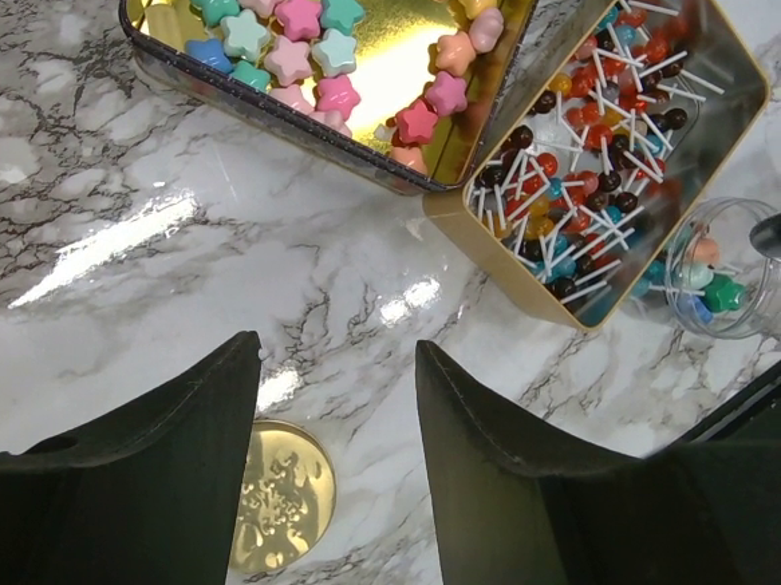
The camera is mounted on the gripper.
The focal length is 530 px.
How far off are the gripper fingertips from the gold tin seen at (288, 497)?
6.8 inches
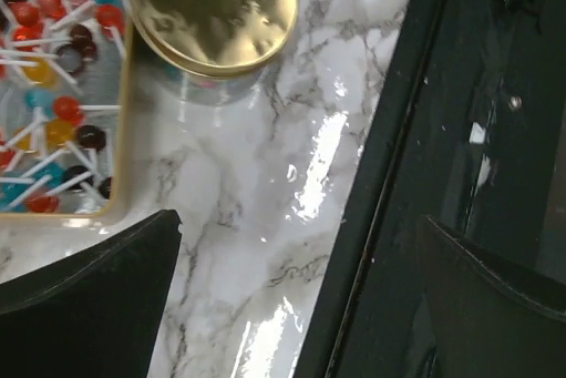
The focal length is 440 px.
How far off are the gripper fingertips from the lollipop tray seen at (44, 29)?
8.0 inches
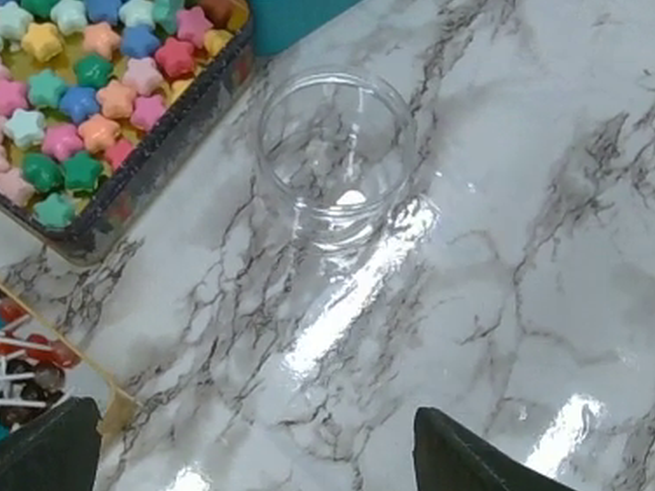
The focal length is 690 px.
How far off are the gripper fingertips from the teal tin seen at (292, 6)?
12.7 inches
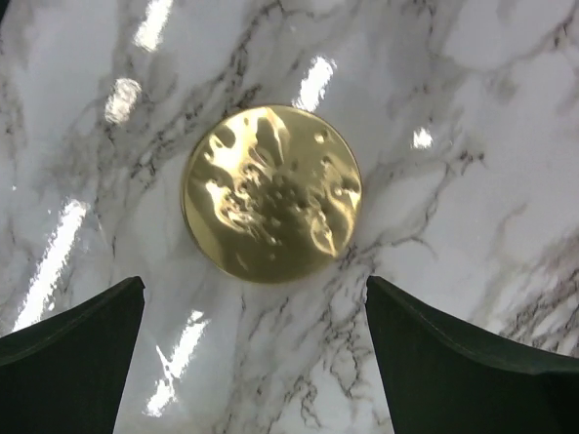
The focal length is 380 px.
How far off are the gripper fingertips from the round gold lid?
1.9 inches
